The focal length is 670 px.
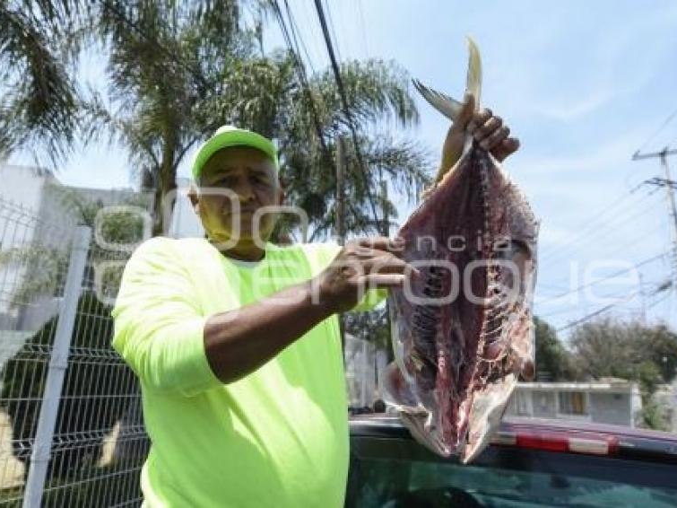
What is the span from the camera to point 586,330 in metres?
50.2

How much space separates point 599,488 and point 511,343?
2.24ft

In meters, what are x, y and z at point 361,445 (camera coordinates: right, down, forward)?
(0.09, 0.72, 2.52)

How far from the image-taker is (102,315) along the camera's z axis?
4.61 meters

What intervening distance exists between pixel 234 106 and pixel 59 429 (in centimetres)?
793

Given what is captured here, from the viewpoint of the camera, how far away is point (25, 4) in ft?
22.8

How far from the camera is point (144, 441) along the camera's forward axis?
5127 millimetres

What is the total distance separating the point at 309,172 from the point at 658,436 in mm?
11940

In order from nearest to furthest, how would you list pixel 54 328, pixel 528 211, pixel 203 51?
pixel 528 211
pixel 54 328
pixel 203 51

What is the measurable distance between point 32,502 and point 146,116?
7.96 metres

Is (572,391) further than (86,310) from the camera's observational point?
Yes

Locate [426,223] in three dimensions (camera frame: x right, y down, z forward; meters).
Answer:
(0.26, -0.09, 2.02)

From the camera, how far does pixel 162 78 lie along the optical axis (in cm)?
904

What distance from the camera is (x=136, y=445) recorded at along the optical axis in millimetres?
5033

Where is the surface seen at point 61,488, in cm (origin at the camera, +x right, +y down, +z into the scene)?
(-168, 143, 411)

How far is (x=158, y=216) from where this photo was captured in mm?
9858

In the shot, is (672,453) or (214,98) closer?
(672,453)

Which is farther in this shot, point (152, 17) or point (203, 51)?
point (203, 51)

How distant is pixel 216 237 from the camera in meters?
2.21

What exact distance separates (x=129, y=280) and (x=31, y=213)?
8.04 feet

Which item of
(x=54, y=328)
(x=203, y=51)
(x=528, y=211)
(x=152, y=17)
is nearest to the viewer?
(x=528, y=211)

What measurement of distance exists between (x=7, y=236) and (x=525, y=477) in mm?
2967

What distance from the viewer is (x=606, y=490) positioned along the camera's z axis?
2.12 m
